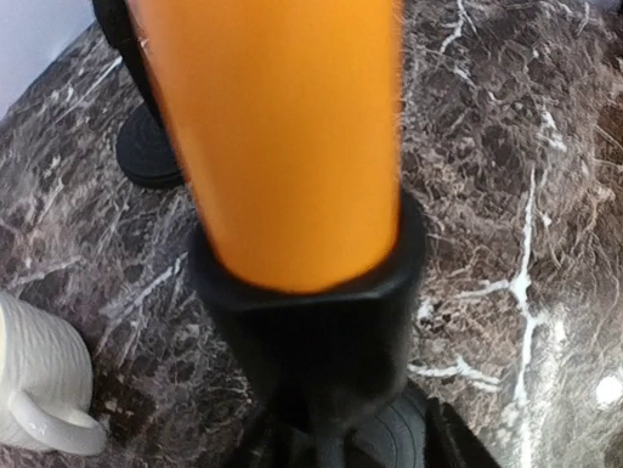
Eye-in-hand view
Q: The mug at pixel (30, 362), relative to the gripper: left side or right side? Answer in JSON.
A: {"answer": "left"}
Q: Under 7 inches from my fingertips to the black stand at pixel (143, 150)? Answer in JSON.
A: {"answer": false}
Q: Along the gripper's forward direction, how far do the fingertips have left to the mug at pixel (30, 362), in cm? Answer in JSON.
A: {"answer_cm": 6.0}
